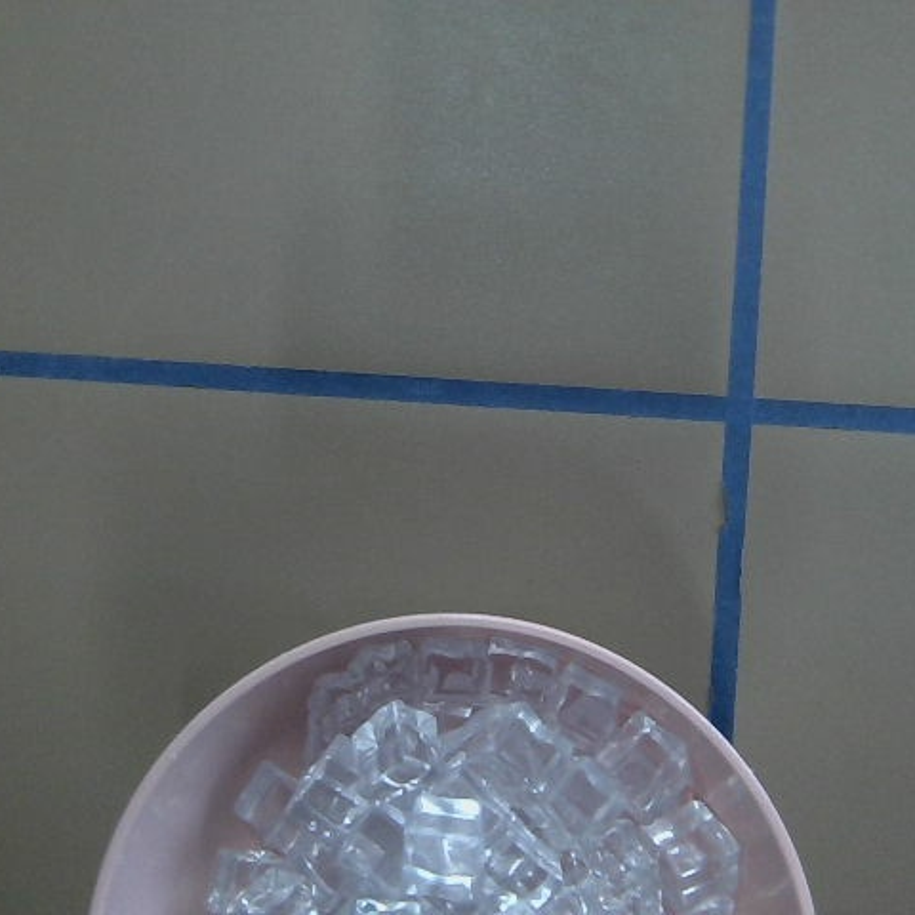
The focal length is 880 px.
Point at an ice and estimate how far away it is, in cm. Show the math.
Location: (647, 757)
Endpoints: (625, 726), (675, 806)
Size in pixels = √((675 - 625)² + (806 - 726)²) = 94 px
Real size ≈ 2.9 cm
Depth = focal length × real size / size in pixels = 880 × 2.9 / 94 = 27.1 cm
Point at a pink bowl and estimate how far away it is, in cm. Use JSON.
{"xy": [178, 820], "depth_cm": 27.3}
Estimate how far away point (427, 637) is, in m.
0.29
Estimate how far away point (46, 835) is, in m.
0.34
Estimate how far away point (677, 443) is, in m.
0.34
